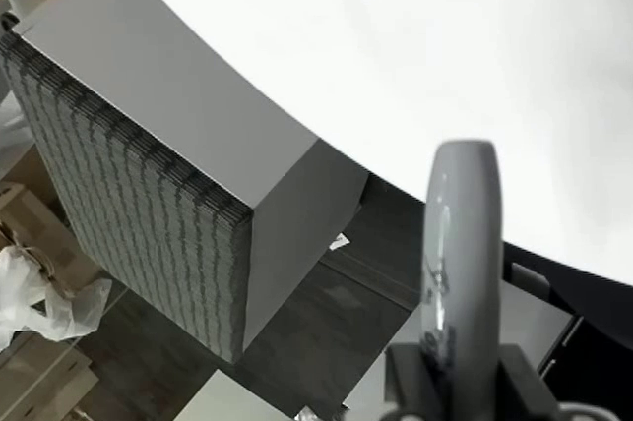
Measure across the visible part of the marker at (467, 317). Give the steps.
True size ≈ 1.9 cm
Edges: (420, 316), (500, 319)
Size in the image = √((500 - 420)² + (319 - 316)²) = 80 px
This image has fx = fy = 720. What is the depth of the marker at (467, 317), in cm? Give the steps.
Distance = focal length · true size / size in the image = 720 · 1.9 / 80 = 17.1 cm
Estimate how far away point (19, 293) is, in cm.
204.6
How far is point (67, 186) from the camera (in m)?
1.456
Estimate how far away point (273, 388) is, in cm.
418.0
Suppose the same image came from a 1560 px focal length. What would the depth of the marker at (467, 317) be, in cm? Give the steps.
Distance = focal length · true size / size in the image = 1560 · 1.9 / 80 = 37.0 cm
